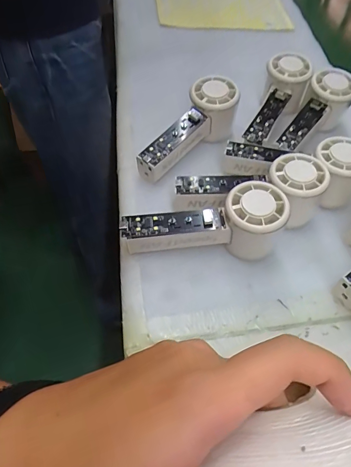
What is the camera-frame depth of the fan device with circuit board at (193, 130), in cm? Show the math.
Edge pixels: (231, 80), (151, 183)
Actual size parallel to the image plane ≈ 15.2 cm
Size in pixels = sqrt((231 - 151)^2 + (183 - 80)^2) = 130 px
Focal length ≈ 360 px
Depth = focal length * actual size / size in pixels = 360 * 15.2 / 130 = 42.1 cm
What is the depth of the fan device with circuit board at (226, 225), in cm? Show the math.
Edge pixels: (128, 251), (290, 204)
Actual size parallel to the image plane ≈ 16.0 cm
Size in pixels = sqrt((290 - 128)^2 + (251 - 204)^2) = 169 px
Depth = focal length * actual size / size in pixels = 360 * 16.0 / 169 = 34.1 cm
